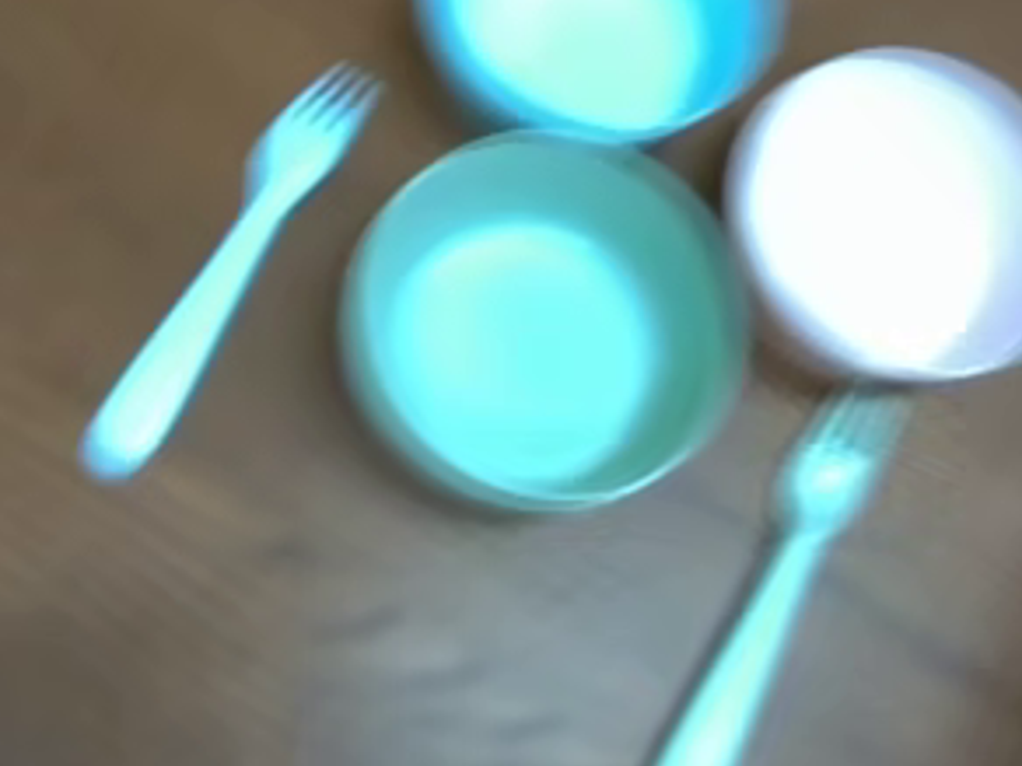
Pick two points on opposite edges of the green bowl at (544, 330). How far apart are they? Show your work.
Physical size ≈ 12.5 cm
Edges: (349, 288), (745, 363)
Apparent size = sqrt((745 - 349)^2 + (363 - 288)^2) = 403 px
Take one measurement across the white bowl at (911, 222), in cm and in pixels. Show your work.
Physical size ≈ 11.7 cm
Edges: (908, 50), (908, 379)
Apparent size = 379 - 50 = 329 px
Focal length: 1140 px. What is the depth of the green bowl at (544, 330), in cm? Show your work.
Depth = focal length * physical size / apparent size = 1140 * 12.5 / 403 = 35.4 cm
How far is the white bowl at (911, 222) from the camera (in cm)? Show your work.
Depth = focal length * physical size / apparent size = 1140 * 11.7 / 329 = 40.5 cm
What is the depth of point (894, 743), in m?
0.370
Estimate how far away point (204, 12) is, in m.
0.414
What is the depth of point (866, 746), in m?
0.368
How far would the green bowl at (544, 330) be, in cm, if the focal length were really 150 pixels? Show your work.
Depth = focal length * physical size / apparent size = 150 * 12.5 / 403 = 4.7 cm
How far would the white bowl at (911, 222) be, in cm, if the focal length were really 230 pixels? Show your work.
Depth = focal length * physical size / apparent size = 230 * 11.7 / 329 = 8.2 cm
